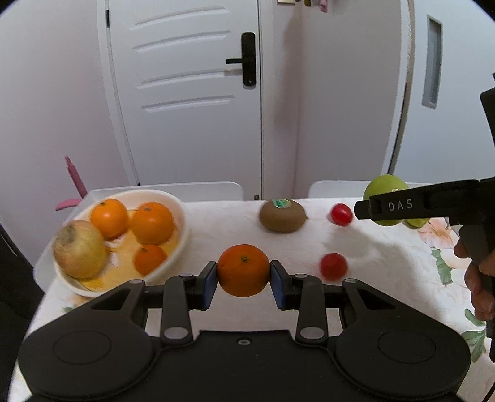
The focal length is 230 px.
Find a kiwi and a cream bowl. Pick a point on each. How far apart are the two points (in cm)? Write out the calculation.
Kiwi: pixel (283, 215), depth ≈ 28.5 cm
Cream bowl: pixel (183, 216), depth ≈ 28.4 cm
Offset across the image ≈ 12.5 cm
Depth offset = 28.5 - 28.4 = 0.1 cm
Distance = √(offset across the image² + depth offset²) = √(12.5² + 0.1²) = 12.5 cm
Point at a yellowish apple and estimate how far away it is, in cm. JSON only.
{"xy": [79, 249], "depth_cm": 20.2}
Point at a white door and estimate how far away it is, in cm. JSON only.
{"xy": [185, 92], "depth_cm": 98.3}
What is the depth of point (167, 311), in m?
0.072
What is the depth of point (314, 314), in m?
0.071
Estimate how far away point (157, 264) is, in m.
0.229
